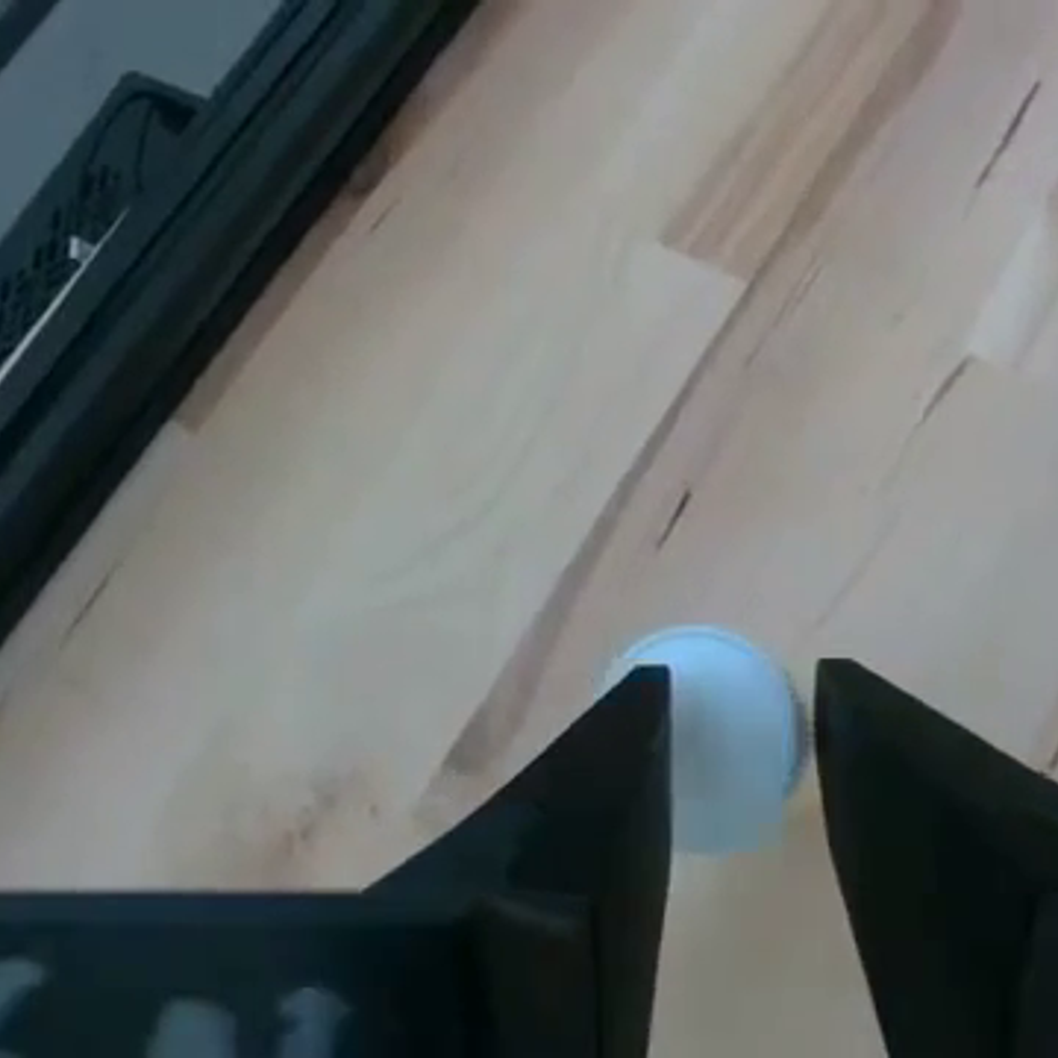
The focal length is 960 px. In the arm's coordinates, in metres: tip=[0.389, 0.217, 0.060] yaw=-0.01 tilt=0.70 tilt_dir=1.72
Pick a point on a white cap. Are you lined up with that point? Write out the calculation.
White cap: pixel (712, 745)
Going straight down, the gripper lands at: (738, 704)
Error right in the picture ~ -0.003 m
Error up in the picture ~ -0.004 m
Picture right, in the arm's axes = (cos(yaw), sin(yaw)) = (cos(-0.01), sin(-0.01)) = (1.000, -0.010)
Picture up, in the arm's axes = (-sin(yaw), cos(yaw)) = (0.010, 1.000)
Move = error right * picture right + error up * picture up = -0.003 * (1.000, -0.010) + (-0.004) * (0.010, 1.000) = (-0.003, -0.004) m
New position = tip + move = (0.389, 0.217) + (-0.003, -0.004) = (0.386, 0.213) m
Length of the move = sqrt((-0.003)**2 + (-0.004)**2) = 0.005 m
Lined up (within 0.02 m)? 0.005 < 0.02, so yes
